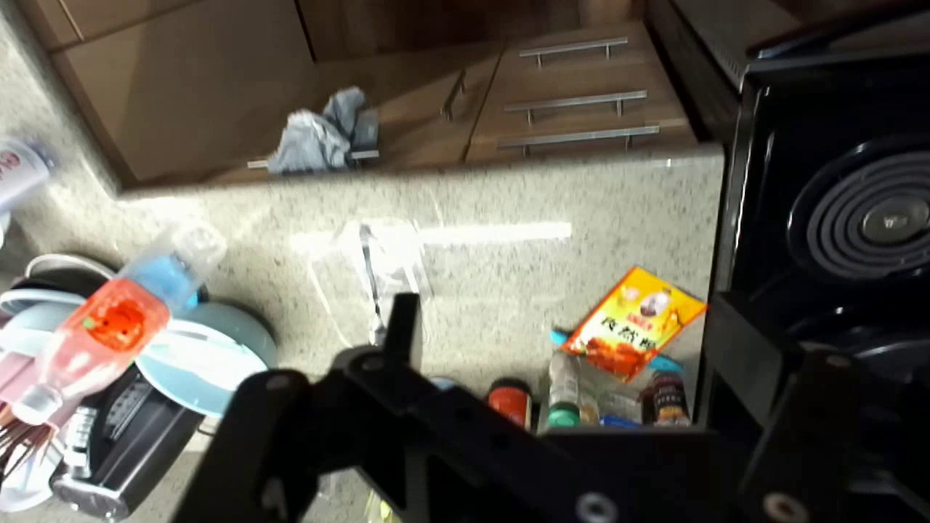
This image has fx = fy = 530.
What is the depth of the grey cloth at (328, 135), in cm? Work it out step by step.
Physical size ~ 16.6 cm
Edges: (268, 164), (370, 116)
Apparent size = sqrt((370 - 268)**2 + (164 - 116)**2) = 113 px
Distance = focal length * physical size / apparent size = 530 * 16.6 / 113 = 77.9 cm
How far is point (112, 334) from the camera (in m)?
0.575
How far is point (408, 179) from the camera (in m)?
0.652
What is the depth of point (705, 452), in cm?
9.3
